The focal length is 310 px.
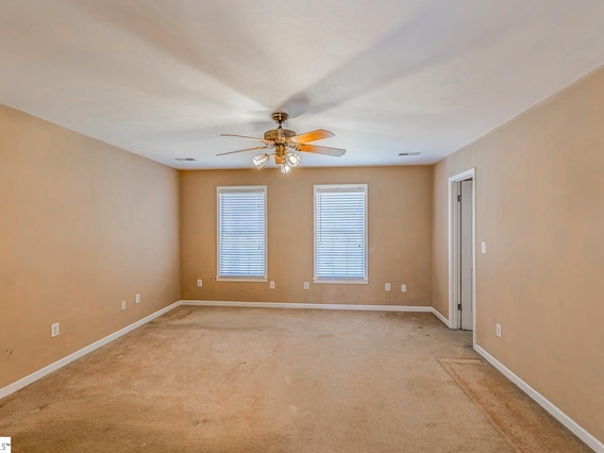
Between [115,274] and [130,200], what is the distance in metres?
1.04

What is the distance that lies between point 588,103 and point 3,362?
4923mm

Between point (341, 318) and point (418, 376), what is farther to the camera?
point (341, 318)

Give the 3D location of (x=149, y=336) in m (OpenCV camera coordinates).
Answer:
(-2.02, 1.46, 4.14)

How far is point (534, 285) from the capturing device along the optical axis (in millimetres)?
2644

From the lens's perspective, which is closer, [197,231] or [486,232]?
[486,232]

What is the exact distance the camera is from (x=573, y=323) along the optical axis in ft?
7.27

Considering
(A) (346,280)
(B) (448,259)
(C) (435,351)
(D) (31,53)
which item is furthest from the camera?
(A) (346,280)

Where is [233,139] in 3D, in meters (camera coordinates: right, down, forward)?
(-0.82, -1.03, 3.72)

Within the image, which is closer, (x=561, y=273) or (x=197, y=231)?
(x=561, y=273)

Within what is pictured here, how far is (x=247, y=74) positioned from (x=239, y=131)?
130cm

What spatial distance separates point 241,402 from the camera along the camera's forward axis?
8.48 ft

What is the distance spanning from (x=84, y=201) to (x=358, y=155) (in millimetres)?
3555

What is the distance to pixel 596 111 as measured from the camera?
2.04m

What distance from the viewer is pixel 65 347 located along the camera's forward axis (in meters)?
3.30

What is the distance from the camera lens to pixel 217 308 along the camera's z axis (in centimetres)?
549

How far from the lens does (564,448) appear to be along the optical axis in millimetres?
2041

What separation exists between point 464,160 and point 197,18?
3.63 metres

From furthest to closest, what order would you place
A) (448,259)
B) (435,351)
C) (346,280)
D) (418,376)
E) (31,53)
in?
(346,280) → (448,259) → (435,351) → (418,376) → (31,53)

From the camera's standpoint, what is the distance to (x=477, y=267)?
365cm

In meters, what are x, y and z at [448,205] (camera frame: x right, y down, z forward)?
(2.12, -0.30, 4.53)

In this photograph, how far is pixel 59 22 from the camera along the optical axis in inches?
61.6

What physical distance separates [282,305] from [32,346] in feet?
11.2
